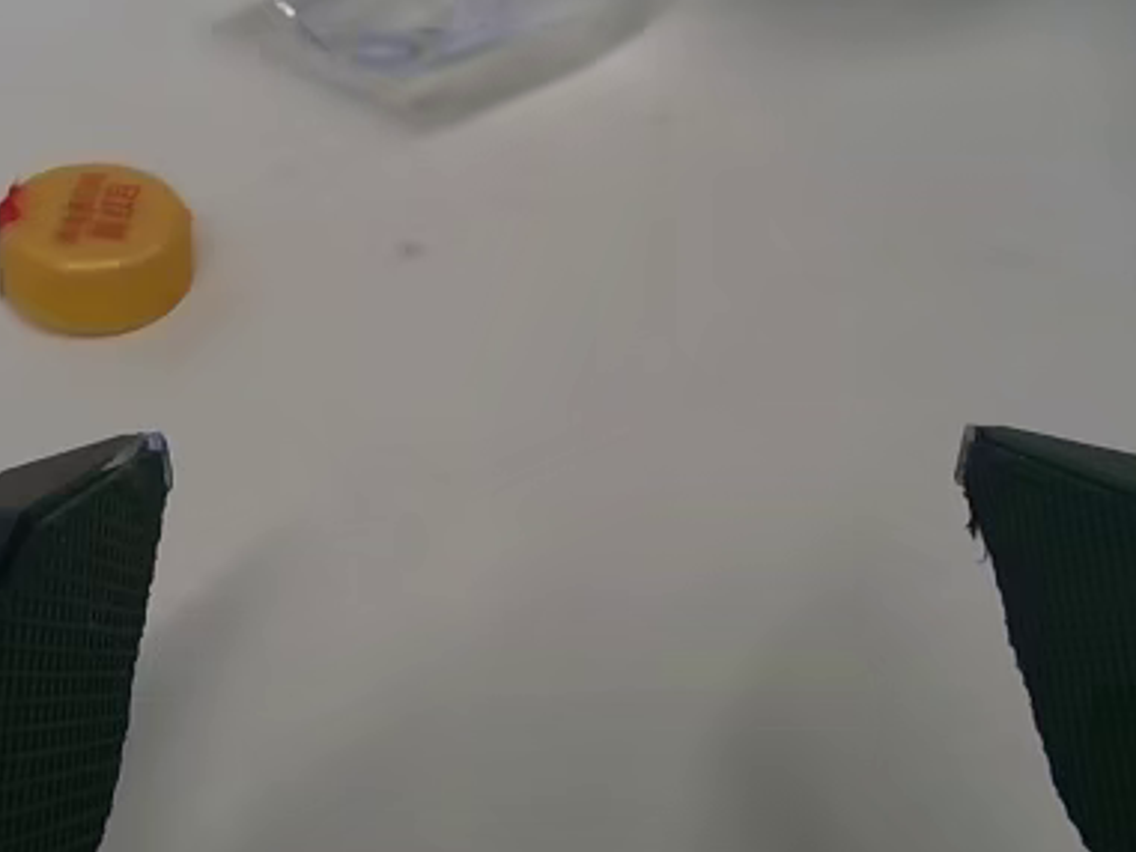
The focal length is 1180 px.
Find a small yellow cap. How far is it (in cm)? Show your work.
Position in the image: (90, 233)
Edges: (95, 165), (95, 335)
Size in the image = 335 - 165 = 170 px
Physical size ~ 2.7 cm
Distance = focal length * physical size / size in the image = 1180 * 2.7 / 170 = 18.7 cm
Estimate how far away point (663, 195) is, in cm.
21.4
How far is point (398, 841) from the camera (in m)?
0.124
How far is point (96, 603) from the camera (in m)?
0.085
